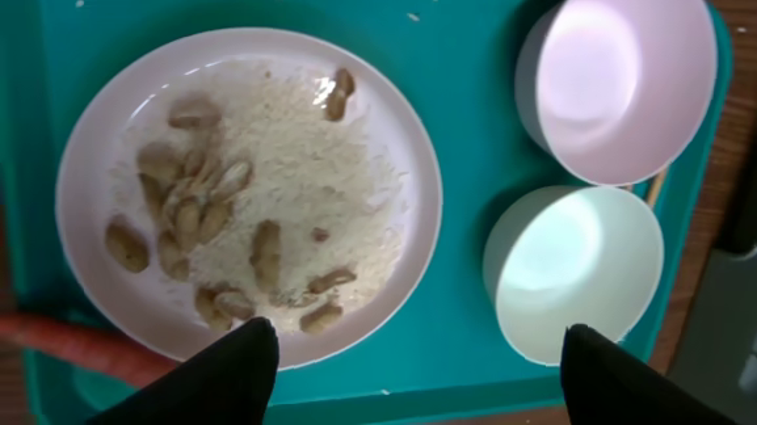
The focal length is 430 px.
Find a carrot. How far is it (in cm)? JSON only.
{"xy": [95, 348], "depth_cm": 20.6}
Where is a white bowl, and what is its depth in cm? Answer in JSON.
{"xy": [575, 245], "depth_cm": 30.6}
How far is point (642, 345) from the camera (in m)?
0.345
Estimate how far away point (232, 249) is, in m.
0.228
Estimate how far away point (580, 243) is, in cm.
30.6
